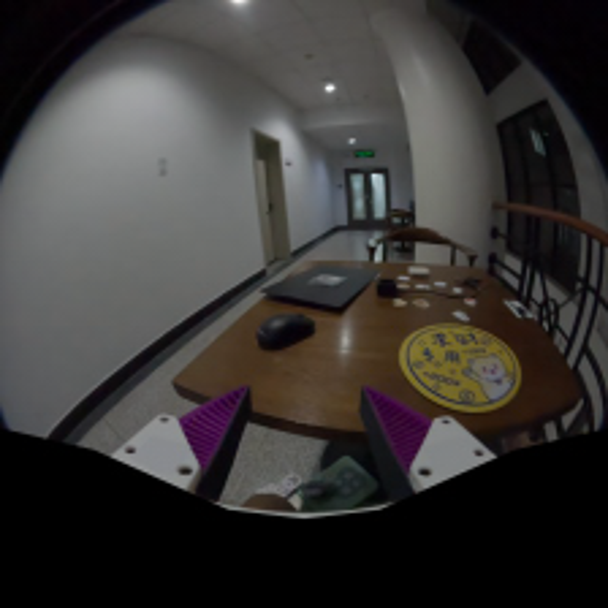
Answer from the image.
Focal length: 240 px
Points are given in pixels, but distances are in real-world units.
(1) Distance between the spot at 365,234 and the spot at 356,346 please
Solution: about 6.65 m
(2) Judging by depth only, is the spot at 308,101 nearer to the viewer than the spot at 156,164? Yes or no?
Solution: no
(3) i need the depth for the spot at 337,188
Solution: about 6.75 m
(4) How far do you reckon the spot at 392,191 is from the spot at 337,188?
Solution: about 1.69 m
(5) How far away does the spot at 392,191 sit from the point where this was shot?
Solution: about 6.24 m
